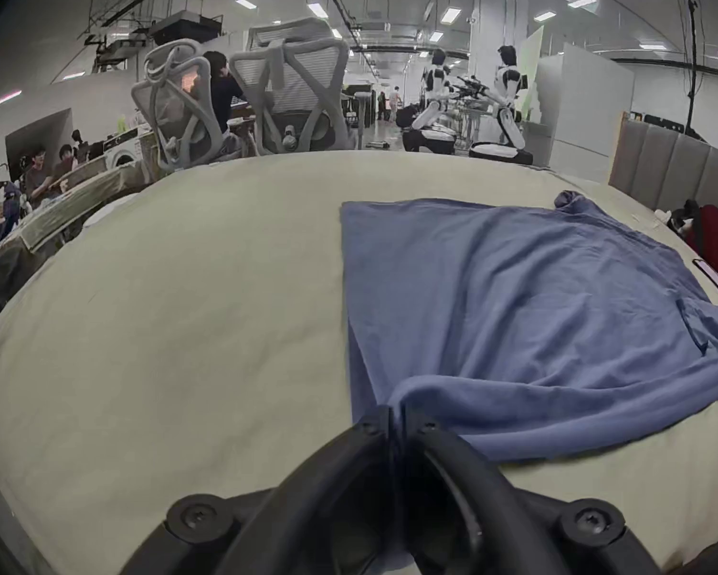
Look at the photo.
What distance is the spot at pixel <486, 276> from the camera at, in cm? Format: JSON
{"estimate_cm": 24.9}
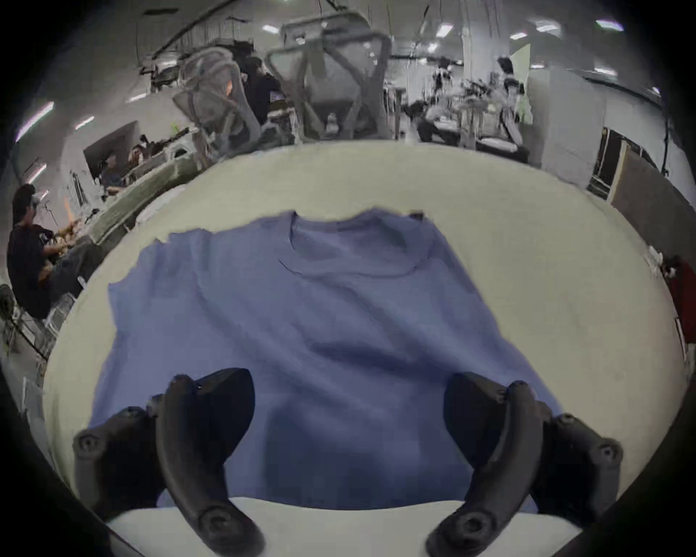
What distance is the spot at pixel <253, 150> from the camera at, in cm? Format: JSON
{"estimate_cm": 98.6}
